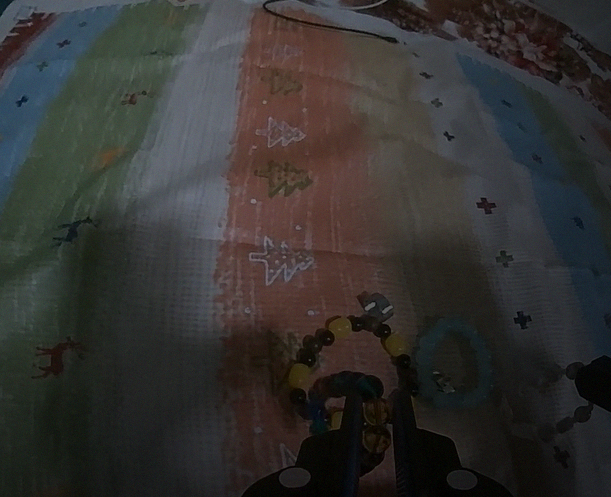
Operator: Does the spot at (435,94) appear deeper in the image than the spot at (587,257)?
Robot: yes
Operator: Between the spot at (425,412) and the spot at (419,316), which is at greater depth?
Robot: As for the spot at (425,412) and the spot at (419,316), the farther away is the spot at (419,316).
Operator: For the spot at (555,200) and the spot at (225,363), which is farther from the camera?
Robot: Of the spot at (555,200) and the spot at (225,363), the one with the larger depth is the spot at (555,200).
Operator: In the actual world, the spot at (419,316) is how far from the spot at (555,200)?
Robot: As the crow flies, the spot at (419,316) to the spot at (555,200) is 25.5 cm.
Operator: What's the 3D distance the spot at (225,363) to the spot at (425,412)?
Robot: The estimated distance from the spot at (425,412) to the spot at (225,363) is 12.6 cm.
